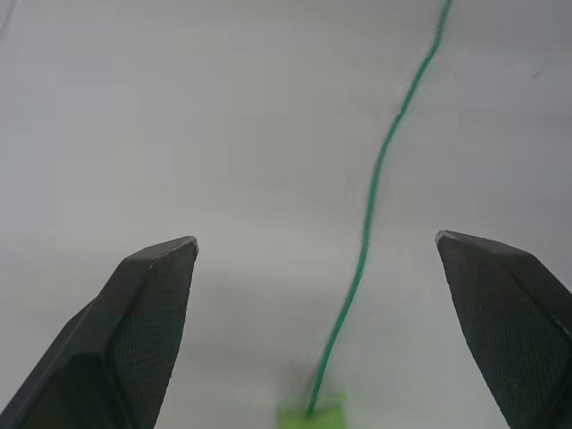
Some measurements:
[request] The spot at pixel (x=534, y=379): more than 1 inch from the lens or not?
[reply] yep
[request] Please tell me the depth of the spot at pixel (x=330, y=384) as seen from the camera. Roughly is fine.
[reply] 0.16 metres
